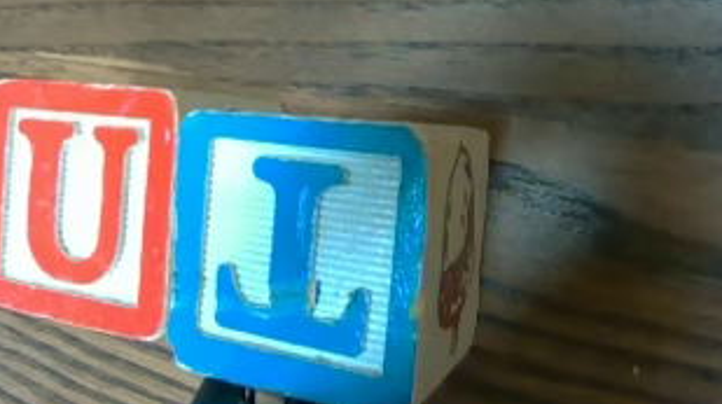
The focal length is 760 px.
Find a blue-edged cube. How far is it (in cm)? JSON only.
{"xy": [330, 204], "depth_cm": 7.9}
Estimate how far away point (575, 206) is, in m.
0.098
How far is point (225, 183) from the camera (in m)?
0.085
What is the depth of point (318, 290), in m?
0.079
